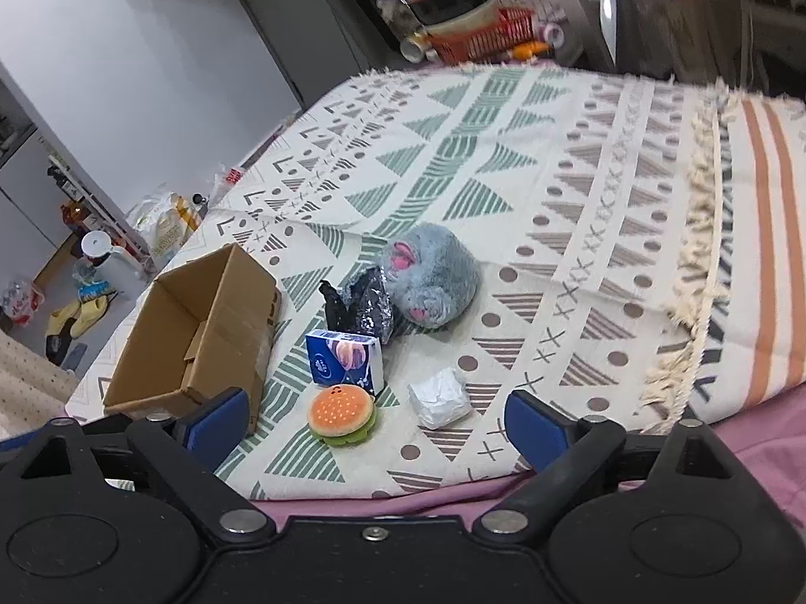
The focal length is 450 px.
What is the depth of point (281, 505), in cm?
35.5
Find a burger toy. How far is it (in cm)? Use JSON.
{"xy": [342, 412], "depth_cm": 36.0}
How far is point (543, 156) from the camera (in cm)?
49.4
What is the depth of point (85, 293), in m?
1.641
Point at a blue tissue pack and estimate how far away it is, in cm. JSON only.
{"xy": [343, 357], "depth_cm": 39.0}
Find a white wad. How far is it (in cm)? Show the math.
Location: (438, 397)
Edge pixels: (414, 413), (466, 388)
Size in the image = √((466 - 414)² + (413 - 388)²) = 58 px
Physical size ≈ 4.7 cm
Depth = focal length · physical size / size in the image = 450 · 4.7 / 58 = 36.5 cm
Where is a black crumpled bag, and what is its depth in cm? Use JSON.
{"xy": [362, 299], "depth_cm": 41.8}
